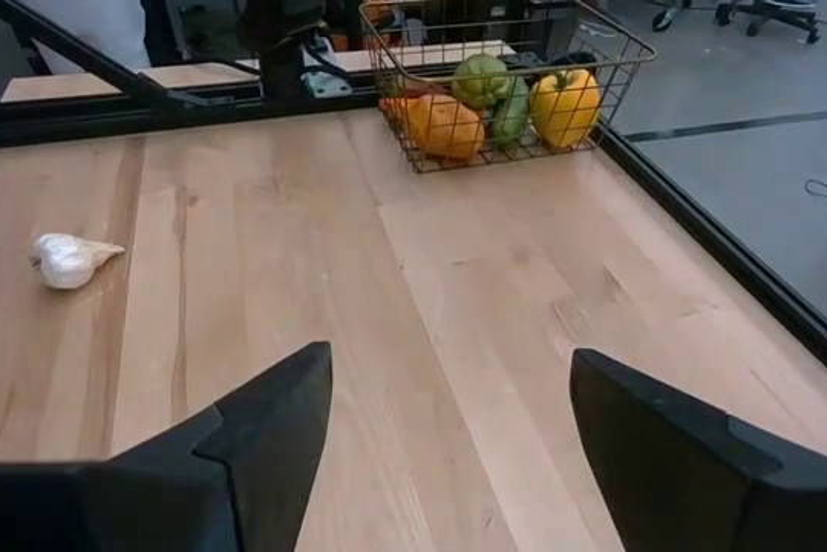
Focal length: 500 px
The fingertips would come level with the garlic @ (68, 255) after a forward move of 0.284 meters.
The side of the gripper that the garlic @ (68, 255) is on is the left.
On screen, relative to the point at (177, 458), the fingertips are higher.
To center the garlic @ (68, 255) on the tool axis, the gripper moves 0.290 meters left and 0.067 meters down.
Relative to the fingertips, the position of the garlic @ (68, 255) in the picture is higher.
